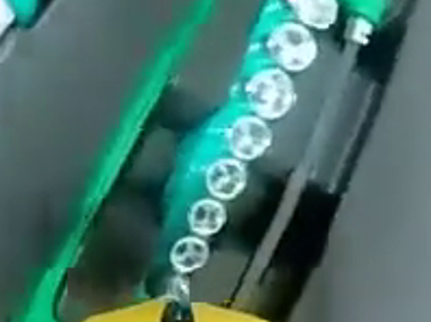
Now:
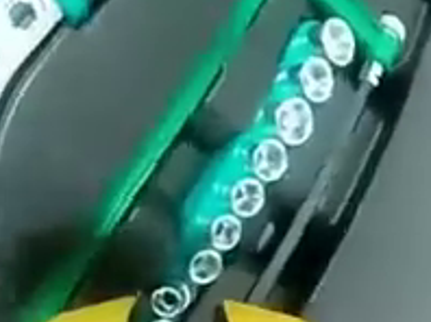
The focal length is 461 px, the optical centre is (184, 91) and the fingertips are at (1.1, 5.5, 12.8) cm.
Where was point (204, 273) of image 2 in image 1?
[189, 260]
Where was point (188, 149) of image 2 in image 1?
[161, 133]
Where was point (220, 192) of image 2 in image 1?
[197, 175]
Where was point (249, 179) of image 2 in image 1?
[227, 159]
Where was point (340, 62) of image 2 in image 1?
[320, 24]
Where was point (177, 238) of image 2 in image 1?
[159, 226]
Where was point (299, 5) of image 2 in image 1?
out of view
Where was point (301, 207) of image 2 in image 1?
[290, 180]
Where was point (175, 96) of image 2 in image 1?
[139, 83]
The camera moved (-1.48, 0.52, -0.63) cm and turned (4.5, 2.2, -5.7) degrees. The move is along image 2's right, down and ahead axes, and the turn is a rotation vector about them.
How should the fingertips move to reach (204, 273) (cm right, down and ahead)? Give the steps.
Same point in image 1: (189, 260)
Lens distortion: noticeable, but triangulation still works here
With the camera's turn undone = (189, 260) rotated by (-4.5, -2.2, 5.7) degrees = (152, 301)
Parallax in x = 152 − 204 = -52 px
Pixels from centre = 152 − 184 = -32 px
Depth = (focal length × move right − pixels from centre × move ahead) ÷ parallax = (461 × (-1.48) − (-32) × (-0.63)) ÷ (-52) = (-682.28 − 20.16) ÷ (-52) = -702.44 ÷ (-52) = 13.5 cm
Right of the camera ≈ 0.6 cm
Down from the camera ≈ 5.7 cm
Offset = (right, down, depth) − fingertips = (0.6, 5.7, 13.5) − (1.1, 5.5, 12.8) = (-0.5, 0.2, 0.7) cm
Between the fingers? maybe
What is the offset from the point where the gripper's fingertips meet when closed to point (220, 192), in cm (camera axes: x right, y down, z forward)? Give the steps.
Same point in image 1: (197, 175)
Lens distortion: small
With the camera's turn undone = (197, 175) rotated by (-4.5, -2.2, 5.7) degrees = (169, 213)
Parallax in x = 169 − 220 = -51 px
Pixels from centre = 169 − 184 = -15 px
Depth = (focal length × move right − pixels from centre × move ahead) ÷ parallax = (461 × (-1.48) − (-15) × (-0.63)) ÷ (-51) = (-682.28 − 9.45) ÷ (-51) = -691.73 ÷ (-51) = 13.6 cm
Right of the camera = (x − centre x) × depth ÷ focal length = (220 − 184) × 13.6 ÷ 461 = 1.1 cm
Down from the camera = (y − centre y) × depth ÷ focal length = (192 − 91) × 13.6 ÷ 461 = 3.0 cm
Offset = (right, down, depth) − fingertips = (1.1, 3.0, 13.6) − (1.1, 5.5, 12.8) = (0.0, -2.5, 0.8) cm
Between the fingers? no
